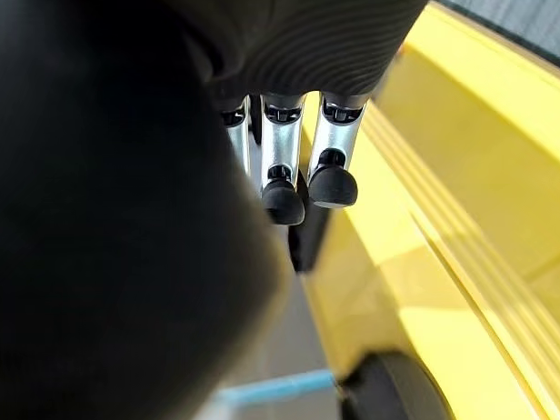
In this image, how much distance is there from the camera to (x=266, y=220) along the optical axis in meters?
0.068

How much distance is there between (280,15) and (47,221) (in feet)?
0.193

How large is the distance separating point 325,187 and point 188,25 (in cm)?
8.5

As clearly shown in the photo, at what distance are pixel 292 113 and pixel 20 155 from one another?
101 millimetres

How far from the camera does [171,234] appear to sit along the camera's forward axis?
0.049 meters

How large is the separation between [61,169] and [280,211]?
9.3cm

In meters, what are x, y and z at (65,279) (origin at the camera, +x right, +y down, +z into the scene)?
(-0.032, 0.010, 0.040)

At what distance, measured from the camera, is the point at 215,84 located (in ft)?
0.256

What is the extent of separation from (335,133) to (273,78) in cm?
5.2

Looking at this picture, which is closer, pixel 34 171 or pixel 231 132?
pixel 34 171

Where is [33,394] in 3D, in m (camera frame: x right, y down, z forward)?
(-0.035, 0.026, 0.037)

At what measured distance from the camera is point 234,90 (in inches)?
3.26

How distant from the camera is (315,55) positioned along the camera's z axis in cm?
7.5

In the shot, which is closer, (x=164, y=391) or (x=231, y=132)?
(x=164, y=391)

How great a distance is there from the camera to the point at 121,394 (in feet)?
0.138

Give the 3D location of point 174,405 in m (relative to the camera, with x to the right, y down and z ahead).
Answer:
(-0.018, 0.033, 0.046)

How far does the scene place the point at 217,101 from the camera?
0.090 metres

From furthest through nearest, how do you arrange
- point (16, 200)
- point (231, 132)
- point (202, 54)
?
point (231, 132) → point (202, 54) → point (16, 200)

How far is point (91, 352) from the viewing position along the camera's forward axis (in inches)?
1.60

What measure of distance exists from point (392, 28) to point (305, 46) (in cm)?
2.1

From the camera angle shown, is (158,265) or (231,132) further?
(231,132)

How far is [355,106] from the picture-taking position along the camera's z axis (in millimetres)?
109

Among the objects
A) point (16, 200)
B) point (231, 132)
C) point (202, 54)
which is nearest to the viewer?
point (16, 200)
